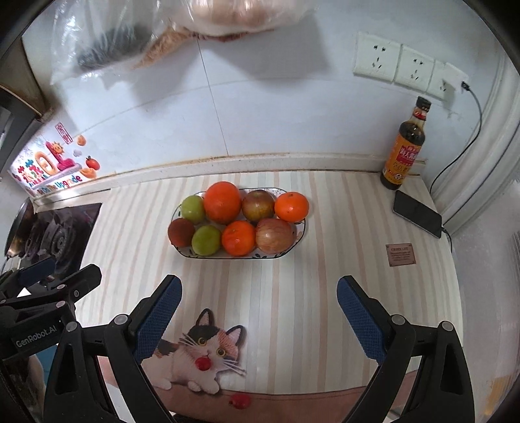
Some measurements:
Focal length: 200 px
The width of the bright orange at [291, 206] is 6.1 centimeters.
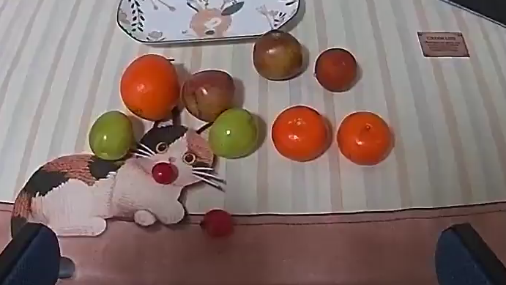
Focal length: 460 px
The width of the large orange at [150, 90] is 7.3 centimeters.
